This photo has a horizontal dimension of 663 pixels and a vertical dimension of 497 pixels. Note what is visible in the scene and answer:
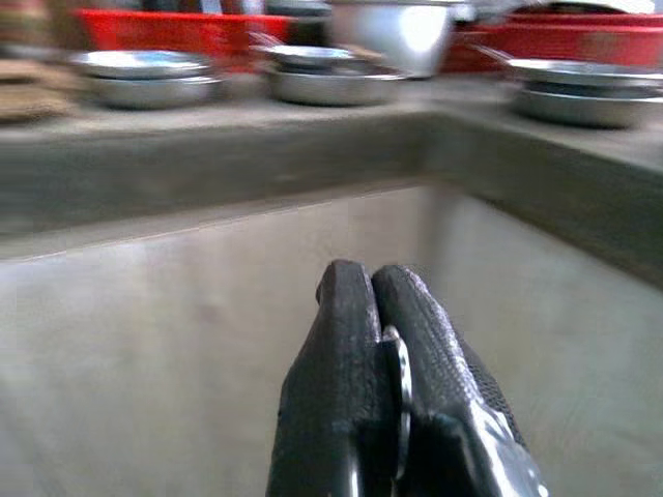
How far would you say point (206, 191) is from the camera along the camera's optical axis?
389 mm

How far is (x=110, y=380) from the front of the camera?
0.429 m

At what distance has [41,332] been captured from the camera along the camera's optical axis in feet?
1.235

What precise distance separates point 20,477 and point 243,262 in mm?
321

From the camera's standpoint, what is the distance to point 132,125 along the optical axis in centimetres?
35.7

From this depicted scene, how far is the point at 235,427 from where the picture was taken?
546 mm

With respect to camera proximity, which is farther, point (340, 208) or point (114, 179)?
point (340, 208)

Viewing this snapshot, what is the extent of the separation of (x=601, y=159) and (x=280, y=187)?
0.281m

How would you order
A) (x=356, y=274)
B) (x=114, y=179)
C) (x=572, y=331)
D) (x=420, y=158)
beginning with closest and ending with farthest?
(x=356, y=274), (x=114, y=179), (x=572, y=331), (x=420, y=158)

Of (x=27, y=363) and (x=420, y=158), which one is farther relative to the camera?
(x=420, y=158)

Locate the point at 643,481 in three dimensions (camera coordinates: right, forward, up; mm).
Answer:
(291, 397, -223)

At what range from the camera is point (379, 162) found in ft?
1.537

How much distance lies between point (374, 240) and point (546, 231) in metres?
0.191

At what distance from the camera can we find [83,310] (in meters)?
0.384

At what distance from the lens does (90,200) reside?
1.134 feet

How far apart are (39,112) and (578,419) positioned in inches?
23.01

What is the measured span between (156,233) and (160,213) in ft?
0.064

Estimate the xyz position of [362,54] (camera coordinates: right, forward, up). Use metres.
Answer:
(0.030, 0.434, 0.196)

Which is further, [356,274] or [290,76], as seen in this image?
[290,76]

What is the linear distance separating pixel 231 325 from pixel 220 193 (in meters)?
0.158

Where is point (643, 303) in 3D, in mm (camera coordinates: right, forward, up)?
(261, 352, -50)

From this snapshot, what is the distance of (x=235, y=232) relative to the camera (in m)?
0.422

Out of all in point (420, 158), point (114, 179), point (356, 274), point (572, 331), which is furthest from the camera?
point (420, 158)
